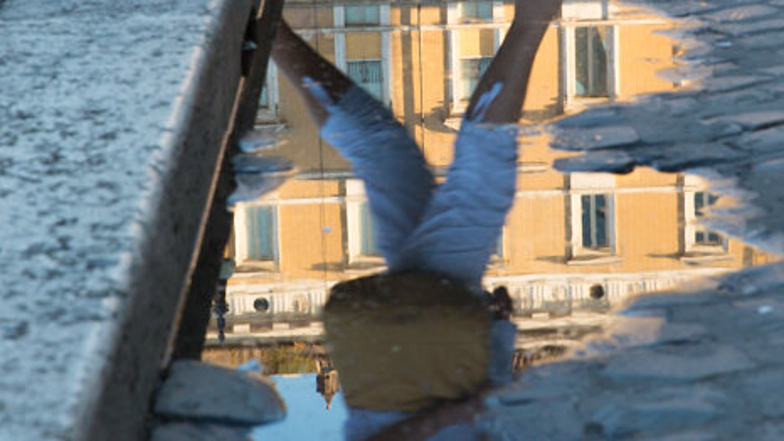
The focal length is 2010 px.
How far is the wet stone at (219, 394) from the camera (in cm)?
224.4
